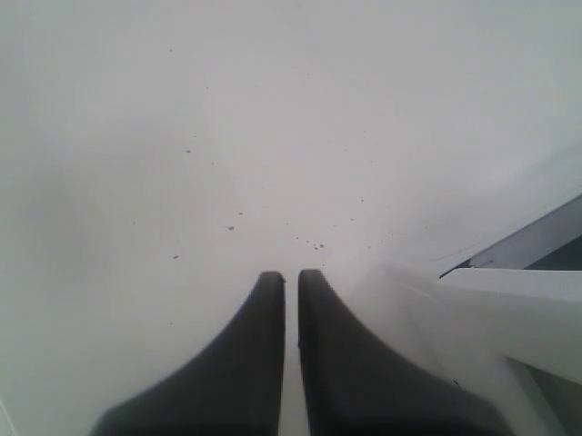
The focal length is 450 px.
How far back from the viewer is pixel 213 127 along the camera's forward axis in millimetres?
635

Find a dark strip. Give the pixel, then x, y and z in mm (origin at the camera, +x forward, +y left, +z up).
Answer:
(556, 240), at (363, -215, -34)

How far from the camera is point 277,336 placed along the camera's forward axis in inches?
3.46

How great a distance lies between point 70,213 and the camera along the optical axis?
0.629 m

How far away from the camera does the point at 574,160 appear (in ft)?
1.851

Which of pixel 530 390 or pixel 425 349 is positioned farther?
pixel 425 349

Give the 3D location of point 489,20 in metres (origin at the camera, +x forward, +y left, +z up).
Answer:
(0.640, -0.284, 0.251)

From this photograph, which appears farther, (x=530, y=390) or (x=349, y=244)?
(x=349, y=244)

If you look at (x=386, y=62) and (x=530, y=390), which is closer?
(x=530, y=390)

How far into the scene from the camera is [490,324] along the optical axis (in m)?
0.316

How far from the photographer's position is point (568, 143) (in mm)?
630

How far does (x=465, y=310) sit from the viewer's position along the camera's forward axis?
350 millimetres

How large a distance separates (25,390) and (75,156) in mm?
327

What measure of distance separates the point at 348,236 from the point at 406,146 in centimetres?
15.1

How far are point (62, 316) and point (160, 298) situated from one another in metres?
0.136

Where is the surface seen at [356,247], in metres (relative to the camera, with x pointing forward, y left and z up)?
(0.626, -0.095, -0.070)

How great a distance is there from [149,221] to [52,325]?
0.635 feet

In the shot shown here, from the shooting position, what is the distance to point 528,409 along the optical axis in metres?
0.341
